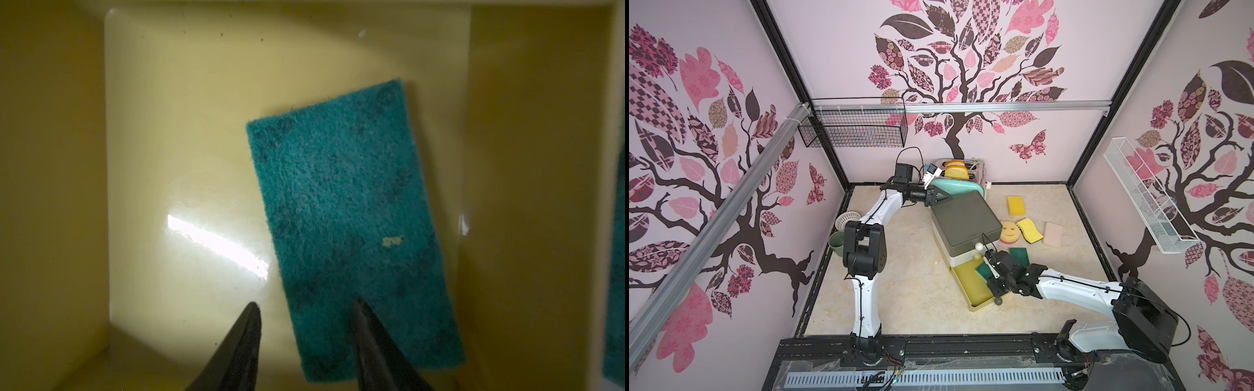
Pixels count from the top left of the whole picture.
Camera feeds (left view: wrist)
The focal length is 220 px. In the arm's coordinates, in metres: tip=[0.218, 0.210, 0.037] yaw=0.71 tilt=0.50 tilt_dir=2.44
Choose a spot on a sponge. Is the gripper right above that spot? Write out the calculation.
Sponge: at (345, 204)
Going straight down, the gripper lands at: (307, 315)
Offset right in the image ≈ 0.016 m
Offset up in the image ≈ 0.046 m
Image right, in the arm's axes = (cos(yaw), sin(yaw)) = (cos(0.71), sin(0.71)) = (0.758, 0.652)
Image up, in the arm's axes = (-sin(yaw), cos(yaw)) = (-0.652, 0.758)
Move = offset right × image right + offset up × image up = 0.016 × (0.758, 0.652) + 0.046 × (-0.652, 0.758) = (-0.018, 0.045) m
New position = tip + move = (0.218, 0.210) + (-0.018, 0.045) = (0.200, 0.255) m
Length of the move = √((-0.018)² + 0.045²) = 0.048 m
Lined up (within 0.02 m)? 0.048 ≥ 0.02, so no
